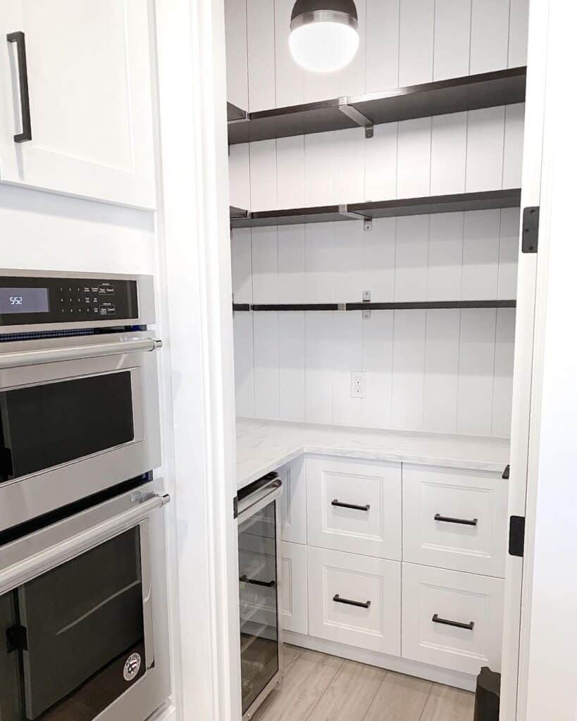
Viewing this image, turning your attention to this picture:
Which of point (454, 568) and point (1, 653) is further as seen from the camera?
point (454, 568)

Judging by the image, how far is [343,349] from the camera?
2.64 m

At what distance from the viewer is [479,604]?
7.01 ft

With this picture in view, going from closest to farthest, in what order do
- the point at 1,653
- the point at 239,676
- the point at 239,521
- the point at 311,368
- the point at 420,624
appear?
1. the point at 1,653
2. the point at 239,676
3. the point at 239,521
4. the point at 420,624
5. the point at 311,368

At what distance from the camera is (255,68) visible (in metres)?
2.62

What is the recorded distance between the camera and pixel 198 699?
1.39 metres

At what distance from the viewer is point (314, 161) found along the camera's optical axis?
2.58 meters

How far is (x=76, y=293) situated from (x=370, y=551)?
170cm

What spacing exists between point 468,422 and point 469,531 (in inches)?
19.0

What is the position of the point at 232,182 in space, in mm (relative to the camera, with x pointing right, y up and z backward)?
(-267, 853, -2762)

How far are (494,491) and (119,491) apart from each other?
55.9 inches

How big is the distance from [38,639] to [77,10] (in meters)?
1.14

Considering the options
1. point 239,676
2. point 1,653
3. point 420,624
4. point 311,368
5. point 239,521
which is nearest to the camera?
point 1,653

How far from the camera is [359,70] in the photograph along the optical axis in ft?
7.95

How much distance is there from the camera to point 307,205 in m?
2.61

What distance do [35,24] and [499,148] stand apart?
5.86 feet

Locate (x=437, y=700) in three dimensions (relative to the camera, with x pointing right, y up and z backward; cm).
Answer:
(57, -129, -219)

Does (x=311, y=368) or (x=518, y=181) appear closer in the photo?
(x=518, y=181)

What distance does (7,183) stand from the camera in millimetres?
943

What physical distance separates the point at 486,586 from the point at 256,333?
58.5 inches

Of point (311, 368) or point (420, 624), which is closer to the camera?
point (420, 624)

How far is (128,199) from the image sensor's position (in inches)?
47.3

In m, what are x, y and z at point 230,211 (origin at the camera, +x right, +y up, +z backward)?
(-0.24, 0.61, -2.35)
